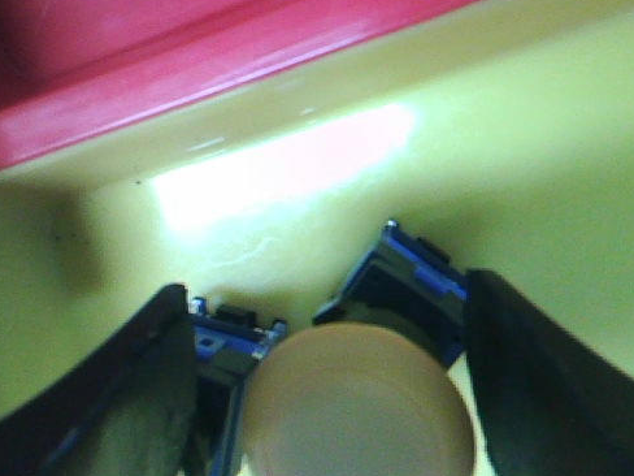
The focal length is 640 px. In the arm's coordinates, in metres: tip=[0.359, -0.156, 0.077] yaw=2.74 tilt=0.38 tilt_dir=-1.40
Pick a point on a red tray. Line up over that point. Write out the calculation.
Red tray: pixel (53, 37)
Going straight down, the gripper lands at: (338, 328)
Error right in the picture ≈ -0.096 m
Error up in the picture ≈ 0.066 m
Picture right, in the arm's axes = (cos(yaw), sin(yaw)) = (cos(2.74), sin(2.74)) = (-0.920, 0.391)
Picture up, in the arm's axes = (-sin(yaw), cos(yaw)) = (-0.391, -0.920)
Move = error right · picture right + error up · picture up = -0.096 · (-0.920, 0.391) + 0.066 · (-0.391, -0.920) = (0.063, -0.098) m
Target = tip + move = (0.359, -0.156) + (0.063, -0.098) = (0.422, -0.254) m
Length of the move = √(0.063² + (-0.098)²) = 0.117 m
Already lined up (within 0.02 m)? 0.117 ≥ 0.02, so no
